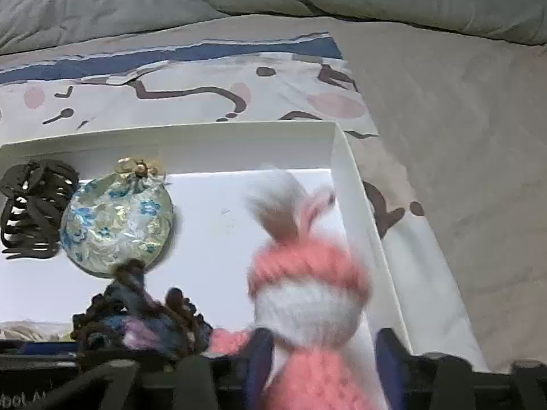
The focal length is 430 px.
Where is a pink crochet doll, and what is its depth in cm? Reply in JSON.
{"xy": [307, 285], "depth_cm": 13.0}
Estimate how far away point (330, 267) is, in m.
0.13
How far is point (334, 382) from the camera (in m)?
0.11
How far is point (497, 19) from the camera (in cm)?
70.1
